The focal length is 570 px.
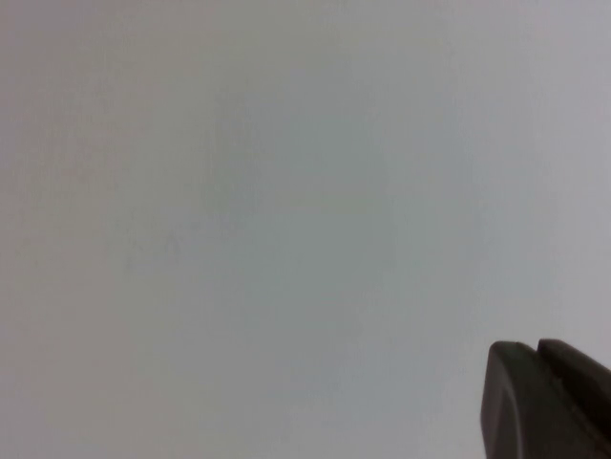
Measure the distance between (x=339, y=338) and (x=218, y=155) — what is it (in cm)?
19.8

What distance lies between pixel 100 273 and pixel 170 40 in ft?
0.71

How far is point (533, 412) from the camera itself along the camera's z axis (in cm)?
8.3

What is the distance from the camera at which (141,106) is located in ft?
1.69

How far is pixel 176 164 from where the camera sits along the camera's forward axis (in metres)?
0.52

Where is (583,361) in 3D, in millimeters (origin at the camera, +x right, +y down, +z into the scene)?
(47, 21, 97)

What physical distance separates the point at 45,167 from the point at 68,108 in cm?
5.7

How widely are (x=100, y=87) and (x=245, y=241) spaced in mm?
186

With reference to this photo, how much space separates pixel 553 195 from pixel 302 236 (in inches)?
8.79

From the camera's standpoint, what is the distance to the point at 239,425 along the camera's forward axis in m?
0.53

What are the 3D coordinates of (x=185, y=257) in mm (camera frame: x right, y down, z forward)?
(-106, 19, 524)

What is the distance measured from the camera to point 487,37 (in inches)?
19.71

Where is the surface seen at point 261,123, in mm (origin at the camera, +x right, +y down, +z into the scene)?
(-36, -101, 512)

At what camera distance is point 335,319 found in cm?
52.4

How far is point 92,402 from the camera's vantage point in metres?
0.54

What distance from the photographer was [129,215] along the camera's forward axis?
1.713 ft

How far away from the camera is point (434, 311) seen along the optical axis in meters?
0.52

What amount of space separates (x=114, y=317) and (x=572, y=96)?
45.1 cm
